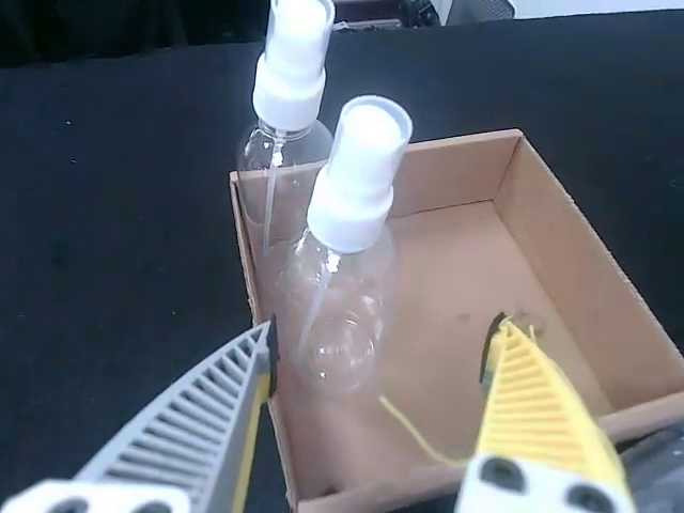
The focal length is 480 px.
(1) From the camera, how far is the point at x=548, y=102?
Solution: Around 35.4cm.
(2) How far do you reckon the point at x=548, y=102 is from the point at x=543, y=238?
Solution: Around 14.6cm.
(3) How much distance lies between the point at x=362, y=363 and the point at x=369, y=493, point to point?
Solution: Around 7.3cm.
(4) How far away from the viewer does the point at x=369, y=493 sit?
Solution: Around 16.0cm.
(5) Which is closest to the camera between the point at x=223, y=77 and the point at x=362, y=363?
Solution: The point at x=362, y=363.
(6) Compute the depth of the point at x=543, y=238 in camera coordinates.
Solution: Around 25.9cm.
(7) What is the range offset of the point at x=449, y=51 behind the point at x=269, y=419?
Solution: Around 16.9cm.
